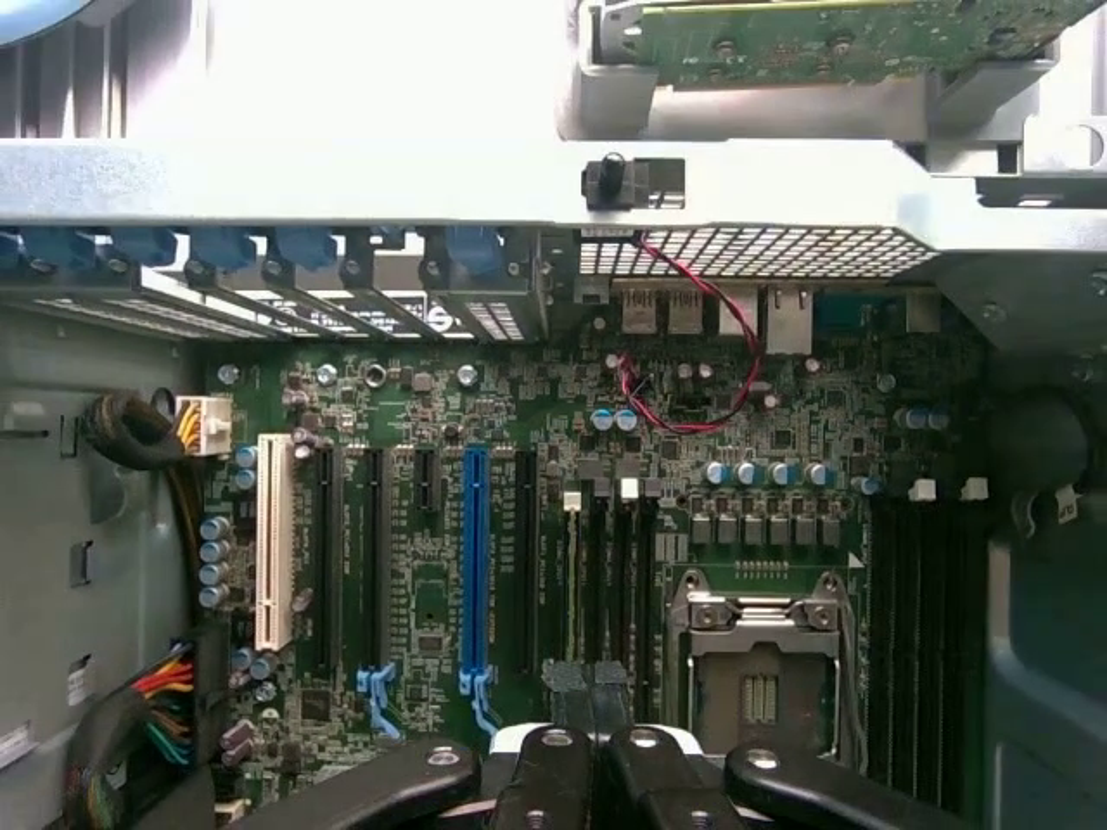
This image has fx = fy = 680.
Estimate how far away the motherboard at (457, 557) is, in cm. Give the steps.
Physical size ≈ 27.2 cm
Edges: (203, 575), (869, 529)
Apparent size = √((869 - 203)² + (575 - 529)²) = 668 px
Depth = focal length · physical size / apparent size = 680 · 27.2 / 668 = 27.7 cm
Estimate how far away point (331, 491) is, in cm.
27.1
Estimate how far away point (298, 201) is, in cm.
13.1
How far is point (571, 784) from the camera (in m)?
0.085
